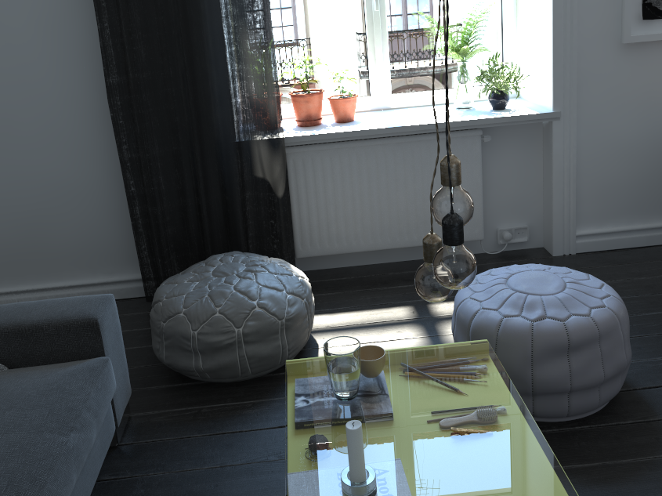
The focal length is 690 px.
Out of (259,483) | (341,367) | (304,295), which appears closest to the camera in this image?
(341,367)

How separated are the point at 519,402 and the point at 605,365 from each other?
7.90 meters

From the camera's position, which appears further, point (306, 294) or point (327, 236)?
point (327, 236)

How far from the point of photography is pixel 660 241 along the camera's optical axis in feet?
12.0

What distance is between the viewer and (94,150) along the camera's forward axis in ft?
10.9

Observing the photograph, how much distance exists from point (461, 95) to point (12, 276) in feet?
8.22

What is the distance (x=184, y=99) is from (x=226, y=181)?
0.43 metres

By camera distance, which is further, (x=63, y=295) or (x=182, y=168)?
(x=63, y=295)

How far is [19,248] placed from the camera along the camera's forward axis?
11.4 ft

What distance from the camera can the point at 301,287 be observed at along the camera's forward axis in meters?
2.83

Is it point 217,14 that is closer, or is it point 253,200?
point 217,14

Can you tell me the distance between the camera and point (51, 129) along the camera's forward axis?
10.8ft

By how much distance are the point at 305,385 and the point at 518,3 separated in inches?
349

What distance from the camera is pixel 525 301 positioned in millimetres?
2370

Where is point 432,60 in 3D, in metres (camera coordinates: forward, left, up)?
(3.76, -0.56, 1.04)

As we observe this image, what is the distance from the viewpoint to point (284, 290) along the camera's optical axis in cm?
276

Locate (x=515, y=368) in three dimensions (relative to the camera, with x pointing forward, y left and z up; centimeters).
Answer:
(228, -59, -38)

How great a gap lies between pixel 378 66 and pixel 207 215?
1.27m

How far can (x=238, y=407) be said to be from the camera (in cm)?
259

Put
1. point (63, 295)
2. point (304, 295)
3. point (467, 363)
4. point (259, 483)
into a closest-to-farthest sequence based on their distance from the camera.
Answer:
1. point (259, 483)
2. point (304, 295)
3. point (63, 295)
4. point (467, 363)

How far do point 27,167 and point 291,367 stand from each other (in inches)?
347

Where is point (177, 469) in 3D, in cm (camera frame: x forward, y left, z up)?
(230, 49, -70)

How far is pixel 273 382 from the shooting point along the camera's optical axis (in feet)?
8.96
